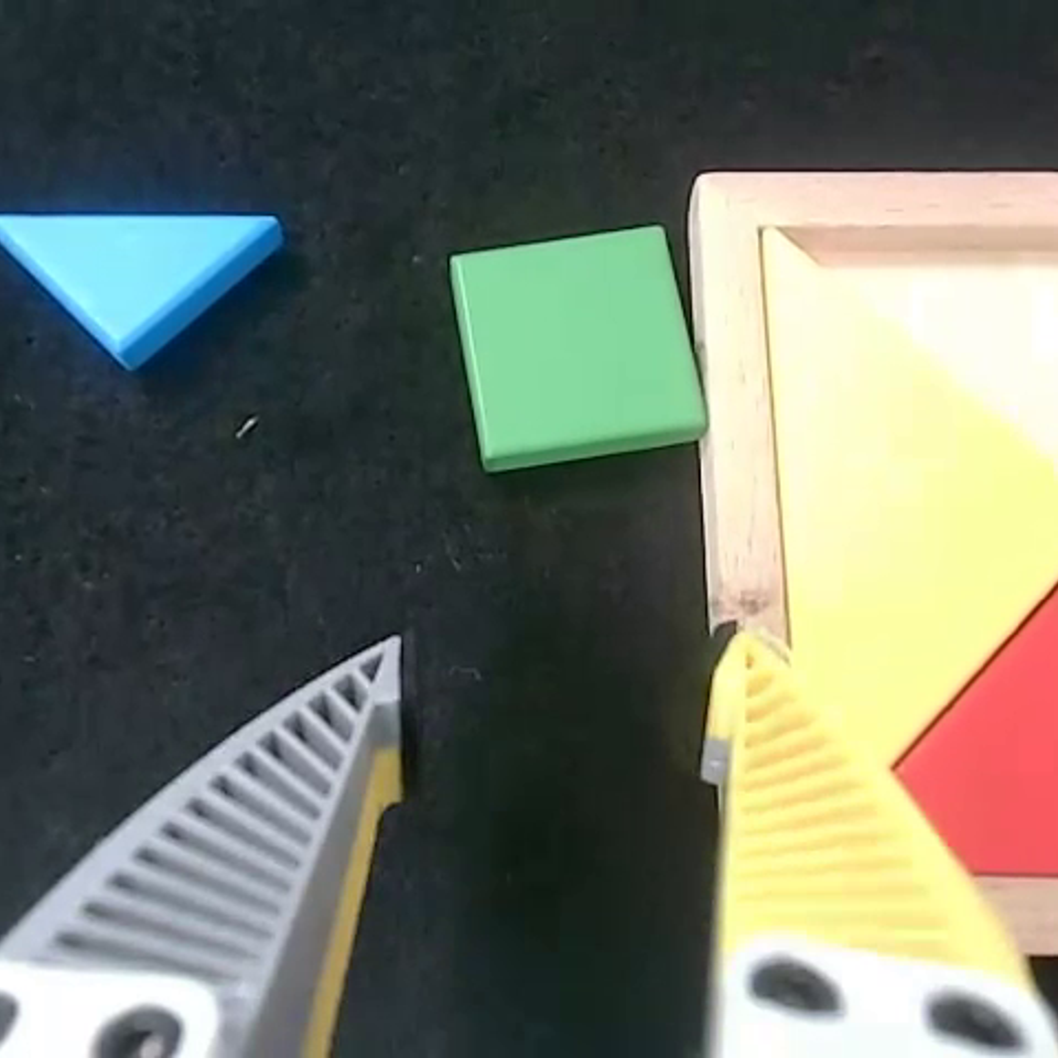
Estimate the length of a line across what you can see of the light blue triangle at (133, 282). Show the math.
Real span ≈ 2.5 cm
Opposite edges: (133, 214), (133, 369)
Span in pixels = 369 − 214 = 155 px
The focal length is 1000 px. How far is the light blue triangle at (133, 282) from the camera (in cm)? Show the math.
Distance = focal length × real span / span in pixels = 1000 × 2.5 / 155 = 16.1 cm
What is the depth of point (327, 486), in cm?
15.9
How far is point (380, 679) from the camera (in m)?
0.118
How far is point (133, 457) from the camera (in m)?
0.160
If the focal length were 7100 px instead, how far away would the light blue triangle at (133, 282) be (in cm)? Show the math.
Distance = focal length × real span / span in pixels = 7100 × 2.5 / 155 = 114.5 cm
